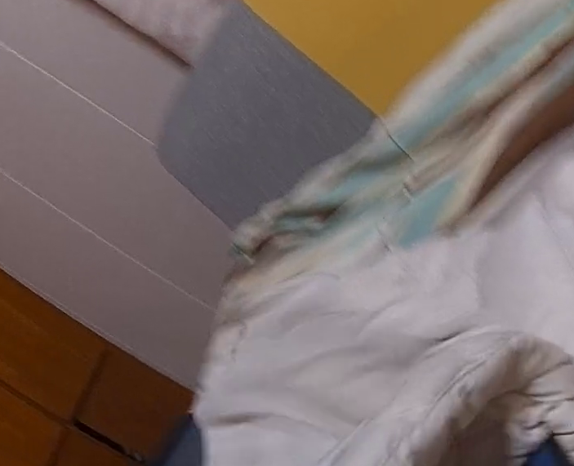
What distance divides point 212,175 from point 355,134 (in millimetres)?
307

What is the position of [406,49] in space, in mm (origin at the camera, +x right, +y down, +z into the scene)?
(188, -310, 783)

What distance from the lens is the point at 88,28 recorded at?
46.80 inches

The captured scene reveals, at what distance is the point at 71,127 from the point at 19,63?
0.266 meters

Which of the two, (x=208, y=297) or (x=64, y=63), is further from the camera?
(x=208, y=297)

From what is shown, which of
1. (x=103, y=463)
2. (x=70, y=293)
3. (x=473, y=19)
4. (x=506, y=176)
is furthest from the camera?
(x=70, y=293)

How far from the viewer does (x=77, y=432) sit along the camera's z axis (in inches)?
56.74

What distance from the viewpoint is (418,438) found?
9.3cm

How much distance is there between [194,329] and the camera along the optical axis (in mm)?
1673

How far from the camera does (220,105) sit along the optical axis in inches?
37.50

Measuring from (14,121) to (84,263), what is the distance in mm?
533

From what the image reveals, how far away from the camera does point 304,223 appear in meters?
0.871

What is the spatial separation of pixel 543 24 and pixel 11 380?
5.549 ft

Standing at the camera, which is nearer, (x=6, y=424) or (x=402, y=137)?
(x=402, y=137)

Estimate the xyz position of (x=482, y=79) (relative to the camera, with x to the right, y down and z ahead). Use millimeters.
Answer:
(283, -238, 692)

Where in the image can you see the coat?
(439, 387)

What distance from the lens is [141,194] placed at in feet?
4.682

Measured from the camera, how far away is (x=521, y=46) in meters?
0.658
